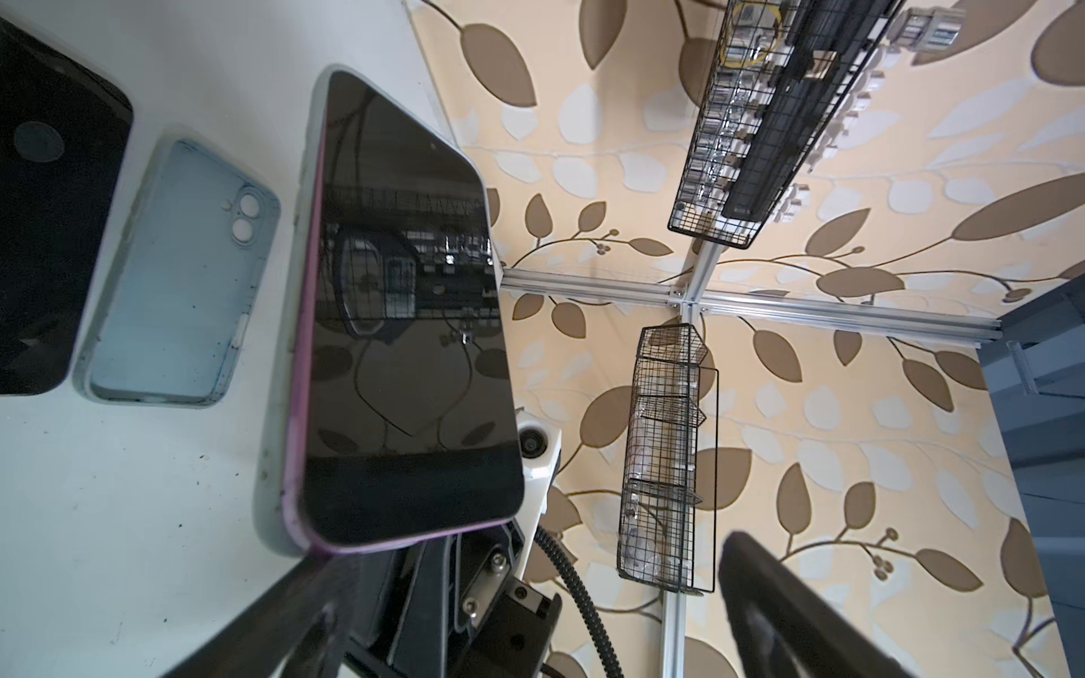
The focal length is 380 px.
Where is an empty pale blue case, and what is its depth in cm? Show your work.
Pixel: (176, 275)
Edges: (142, 404), (224, 159)
Size in the image = sqrt((224 - 142)**2 + (404 - 159)**2) = 258 px
Physical size ~ 15.2 cm
Depth = focal length * physical size / size in the image = 380 * 15.2 / 258 = 22.4 cm
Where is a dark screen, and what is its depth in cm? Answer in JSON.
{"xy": [405, 329], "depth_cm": 10.3}
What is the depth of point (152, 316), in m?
0.223
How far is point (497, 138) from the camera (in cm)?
57.9
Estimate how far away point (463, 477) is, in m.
0.108
